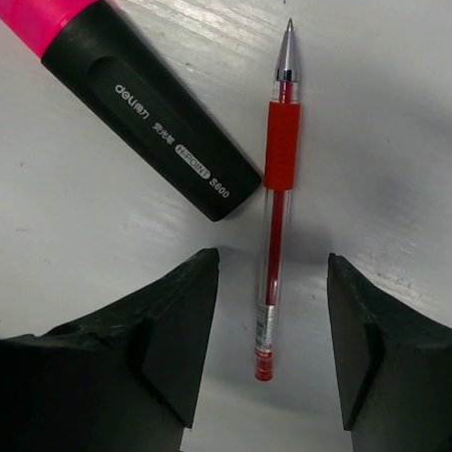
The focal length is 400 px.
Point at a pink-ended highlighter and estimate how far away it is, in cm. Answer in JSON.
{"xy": [59, 15], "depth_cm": 10.9}
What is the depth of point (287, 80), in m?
0.127
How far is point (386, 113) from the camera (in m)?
0.137
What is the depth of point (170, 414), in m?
0.093
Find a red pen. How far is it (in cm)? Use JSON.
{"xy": [284, 112], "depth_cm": 12.9}
